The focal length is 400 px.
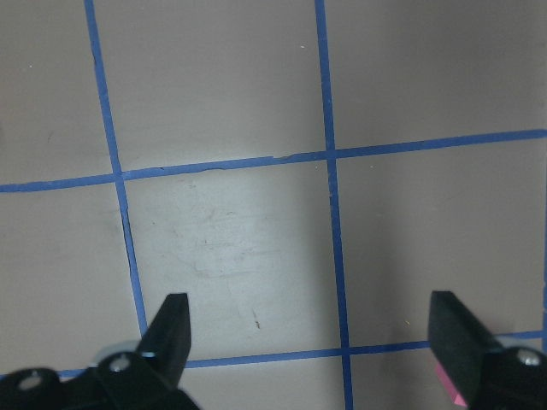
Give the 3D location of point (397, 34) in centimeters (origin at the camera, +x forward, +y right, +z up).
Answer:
(41.2, 12.0, 17.5)

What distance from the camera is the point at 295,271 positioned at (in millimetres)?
462

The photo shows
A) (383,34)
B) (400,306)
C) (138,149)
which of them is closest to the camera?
(383,34)

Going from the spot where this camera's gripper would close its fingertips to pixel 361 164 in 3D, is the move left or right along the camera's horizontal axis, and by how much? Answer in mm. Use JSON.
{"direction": "right", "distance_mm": 78}

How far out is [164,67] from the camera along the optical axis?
1.386 ft

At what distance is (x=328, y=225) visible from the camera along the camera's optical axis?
45.1 centimetres

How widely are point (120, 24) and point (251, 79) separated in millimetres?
148

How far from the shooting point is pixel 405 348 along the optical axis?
0.477 meters

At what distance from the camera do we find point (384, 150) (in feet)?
1.426

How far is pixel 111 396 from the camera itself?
3.40 inches

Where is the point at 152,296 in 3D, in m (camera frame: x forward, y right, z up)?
(0.471, -0.151, -0.110)

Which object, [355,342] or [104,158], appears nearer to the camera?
[104,158]

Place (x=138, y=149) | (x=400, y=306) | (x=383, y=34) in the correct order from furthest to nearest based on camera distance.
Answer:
(x=400, y=306) > (x=138, y=149) > (x=383, y=34)

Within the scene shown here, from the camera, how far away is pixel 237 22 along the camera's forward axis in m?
0.413

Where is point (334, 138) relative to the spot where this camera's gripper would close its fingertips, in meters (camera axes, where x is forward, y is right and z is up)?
(0.274, 0.047, 0.109)

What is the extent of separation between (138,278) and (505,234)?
0.422m

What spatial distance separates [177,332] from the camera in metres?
0.127

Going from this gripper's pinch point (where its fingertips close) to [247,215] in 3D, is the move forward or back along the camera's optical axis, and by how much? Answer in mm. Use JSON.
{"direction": "forward", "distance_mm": 292}

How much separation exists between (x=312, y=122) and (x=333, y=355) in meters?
0.277

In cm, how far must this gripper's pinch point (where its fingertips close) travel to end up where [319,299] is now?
31.9

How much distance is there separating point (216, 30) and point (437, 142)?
0.860 ft

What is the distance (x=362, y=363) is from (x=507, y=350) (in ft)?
1.345

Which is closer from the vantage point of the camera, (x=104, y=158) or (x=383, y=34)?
(x=383, y=34)

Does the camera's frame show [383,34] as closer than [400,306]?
Yes

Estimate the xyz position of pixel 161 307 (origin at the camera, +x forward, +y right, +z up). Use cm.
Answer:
(13.0, -3.9, -3.4)

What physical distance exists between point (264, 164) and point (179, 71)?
0.133m

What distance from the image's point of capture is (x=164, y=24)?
1.360ft
